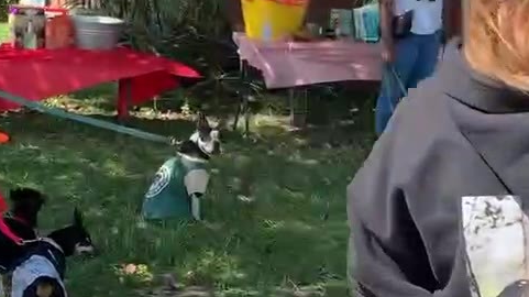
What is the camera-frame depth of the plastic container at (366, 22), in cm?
998.4
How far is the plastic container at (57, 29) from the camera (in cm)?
882.8
